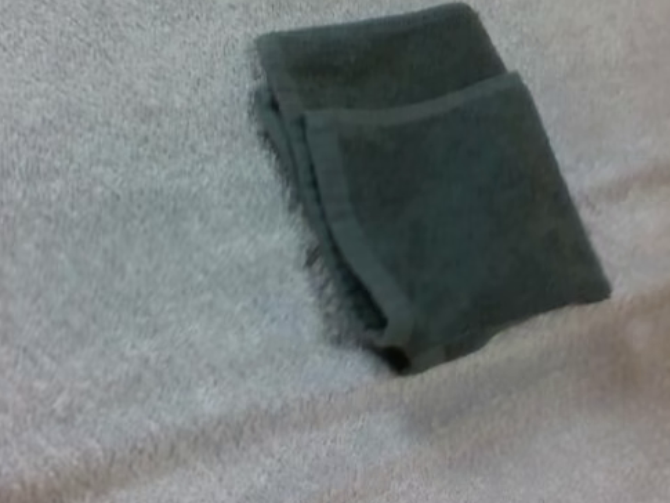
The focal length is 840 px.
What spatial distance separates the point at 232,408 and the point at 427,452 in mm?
91

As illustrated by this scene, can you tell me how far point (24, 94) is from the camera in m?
0.327

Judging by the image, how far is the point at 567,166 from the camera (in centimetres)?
44.2

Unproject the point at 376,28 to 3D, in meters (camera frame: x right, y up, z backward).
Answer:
(0.020, 0.104, -0.399)

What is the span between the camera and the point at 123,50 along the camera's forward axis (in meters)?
0.351

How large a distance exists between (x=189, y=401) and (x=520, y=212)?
0.187m

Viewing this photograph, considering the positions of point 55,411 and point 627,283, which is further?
point 627,283

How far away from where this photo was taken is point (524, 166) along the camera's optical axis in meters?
0.420

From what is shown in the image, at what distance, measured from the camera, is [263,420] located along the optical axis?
33.8cm

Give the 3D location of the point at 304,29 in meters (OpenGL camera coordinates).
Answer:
(-0.013, 0.099, -0.381)

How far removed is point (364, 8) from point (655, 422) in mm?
255

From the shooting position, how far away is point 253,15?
38.1cm

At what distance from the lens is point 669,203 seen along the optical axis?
0.474m

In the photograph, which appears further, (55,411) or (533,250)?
(533,250)

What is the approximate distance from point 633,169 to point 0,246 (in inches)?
12.93

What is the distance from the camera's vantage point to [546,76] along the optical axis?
449 millimetres

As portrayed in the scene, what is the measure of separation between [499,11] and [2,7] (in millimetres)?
242

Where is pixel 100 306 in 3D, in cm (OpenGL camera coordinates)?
(-8.8, -2.1, -32.3)

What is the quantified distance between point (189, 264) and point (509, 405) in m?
0.163

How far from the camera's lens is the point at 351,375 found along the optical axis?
0.361 m

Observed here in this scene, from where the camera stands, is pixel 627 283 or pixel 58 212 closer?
pixel 58 212
